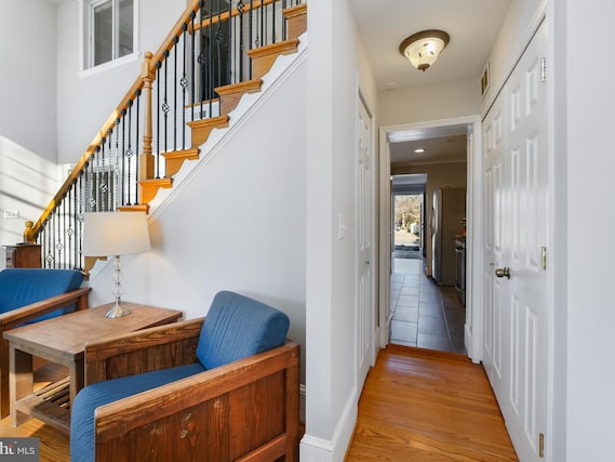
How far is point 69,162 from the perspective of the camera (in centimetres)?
525

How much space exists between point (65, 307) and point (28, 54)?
5069 mm

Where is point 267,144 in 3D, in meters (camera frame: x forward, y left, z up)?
(1.87, 0.25, 0.54)

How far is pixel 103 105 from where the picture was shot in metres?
4.96

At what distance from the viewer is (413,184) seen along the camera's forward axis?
9545 mm

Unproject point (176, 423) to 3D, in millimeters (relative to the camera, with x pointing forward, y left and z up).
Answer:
(1095, 475, -700)

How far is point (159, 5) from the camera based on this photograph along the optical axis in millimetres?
4416

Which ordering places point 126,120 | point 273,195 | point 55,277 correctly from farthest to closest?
point 126,120 → point 55,277 → point 273,195

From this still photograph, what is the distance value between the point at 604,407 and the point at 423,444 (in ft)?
3.36

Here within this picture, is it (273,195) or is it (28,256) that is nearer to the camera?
(273,195)

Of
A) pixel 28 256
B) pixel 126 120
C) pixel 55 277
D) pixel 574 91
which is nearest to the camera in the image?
pixel 574 91

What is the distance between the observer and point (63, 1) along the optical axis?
17.2ft

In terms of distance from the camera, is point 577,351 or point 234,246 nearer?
point 577,351

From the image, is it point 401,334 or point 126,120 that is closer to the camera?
point 401,334

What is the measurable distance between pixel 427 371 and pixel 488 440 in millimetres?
764

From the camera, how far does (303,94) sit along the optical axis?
70.2 inches

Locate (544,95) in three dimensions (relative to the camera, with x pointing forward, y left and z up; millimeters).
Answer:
(1207, -963, 549)

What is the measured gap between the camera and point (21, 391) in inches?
71.4

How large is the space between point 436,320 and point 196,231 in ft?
10.2

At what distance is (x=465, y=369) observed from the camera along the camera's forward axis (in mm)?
2456

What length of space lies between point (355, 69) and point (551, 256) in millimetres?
1433

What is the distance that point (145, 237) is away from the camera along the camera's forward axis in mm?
2093

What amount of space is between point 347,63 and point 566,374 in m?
1.68
